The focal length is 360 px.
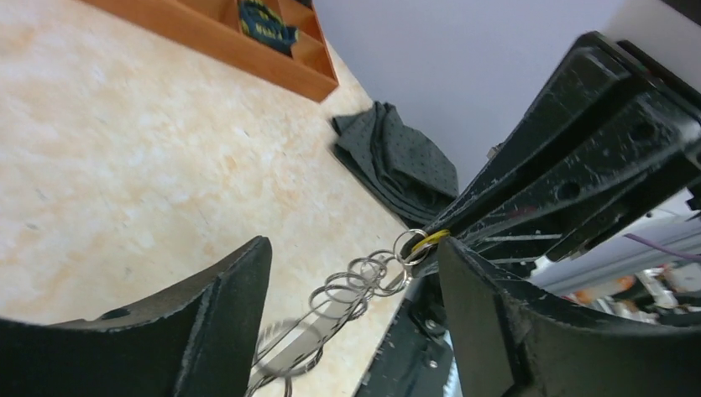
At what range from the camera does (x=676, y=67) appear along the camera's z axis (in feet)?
0.443

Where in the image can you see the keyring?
[279,359]

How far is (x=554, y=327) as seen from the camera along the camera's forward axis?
0.063 m

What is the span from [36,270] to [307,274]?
23.6cm

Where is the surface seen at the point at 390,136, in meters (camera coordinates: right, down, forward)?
(0.070, -0.107, 0.626)

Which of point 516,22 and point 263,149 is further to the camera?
point 516,22

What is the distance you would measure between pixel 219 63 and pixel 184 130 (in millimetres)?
141

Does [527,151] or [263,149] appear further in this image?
[263,149]

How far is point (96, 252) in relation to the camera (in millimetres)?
276

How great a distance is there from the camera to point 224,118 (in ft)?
1.440

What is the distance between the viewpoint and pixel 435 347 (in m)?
0.495

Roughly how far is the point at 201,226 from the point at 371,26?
591 millimetres

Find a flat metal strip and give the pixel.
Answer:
[324,320]

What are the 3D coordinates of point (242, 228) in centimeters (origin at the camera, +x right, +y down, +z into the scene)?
(-11.3, 3.2, 38.1)

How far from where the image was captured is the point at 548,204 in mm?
153

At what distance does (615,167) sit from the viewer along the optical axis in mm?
137

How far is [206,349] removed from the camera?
0.286 feet

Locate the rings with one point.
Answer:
[363,279]

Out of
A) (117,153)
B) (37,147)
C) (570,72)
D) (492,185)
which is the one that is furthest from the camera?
(117,153)

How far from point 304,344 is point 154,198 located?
0.199 metres
